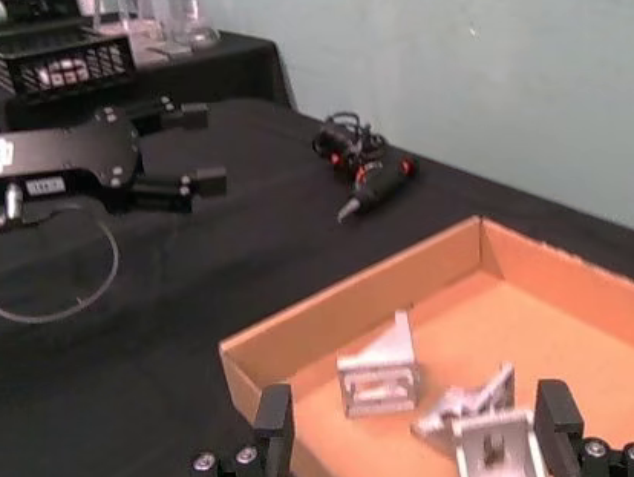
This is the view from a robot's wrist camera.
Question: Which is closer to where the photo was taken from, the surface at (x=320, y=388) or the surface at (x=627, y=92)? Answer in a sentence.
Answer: Comparing the surface at (x=320, y=388) with the surface at (x=627, y=92), the nearer to the camera is the surface at (x=320, y=388).

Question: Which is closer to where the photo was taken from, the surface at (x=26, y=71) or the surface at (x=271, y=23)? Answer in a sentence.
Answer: Comparing the surface at (x=26, y=71) with the surface at (x=271, y=23), the nearer to the camera is the surface at (x=26, y=71).

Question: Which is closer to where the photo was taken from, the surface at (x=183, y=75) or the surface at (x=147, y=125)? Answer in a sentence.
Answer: Comparing the surface at (x=183, y=75) with the surface at (x=147, y=125), the nearer to the camera is the surface at (x=147, y=125).

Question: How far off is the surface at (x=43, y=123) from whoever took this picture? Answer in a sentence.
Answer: In this image, the depth of the surface at (x=43, y=123) is roughly 44.6 in.

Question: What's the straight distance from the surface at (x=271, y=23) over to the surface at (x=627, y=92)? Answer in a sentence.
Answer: The vector from the surface at (x=271, y=23) to the surface at (x=627, y=92) has a length of 34.7 in.

